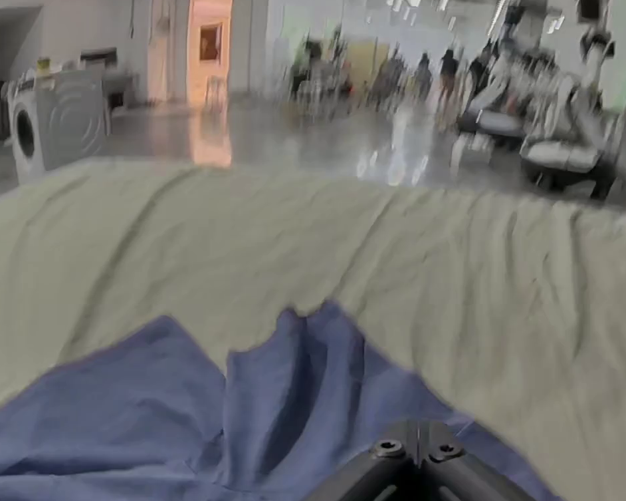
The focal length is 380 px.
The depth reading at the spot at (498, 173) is 2.65 m.
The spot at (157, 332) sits 0.37 m from the camera.
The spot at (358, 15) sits 5.91 m from the camera.
